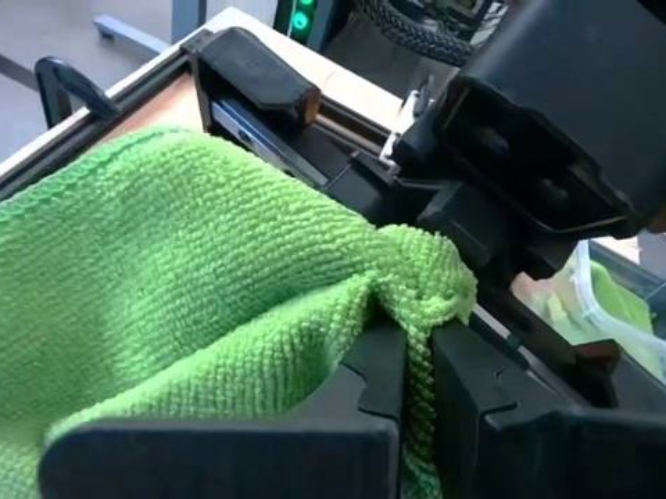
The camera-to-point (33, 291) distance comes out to 126 millimeters.
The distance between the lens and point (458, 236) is 124 millimeters.
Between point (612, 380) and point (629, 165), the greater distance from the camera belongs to point (612, 380).
